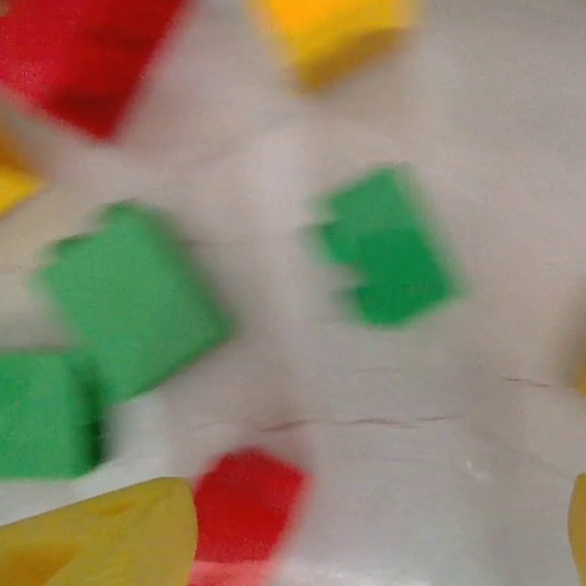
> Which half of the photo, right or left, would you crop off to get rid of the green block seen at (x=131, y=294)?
left
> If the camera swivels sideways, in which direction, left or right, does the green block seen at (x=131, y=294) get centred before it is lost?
left
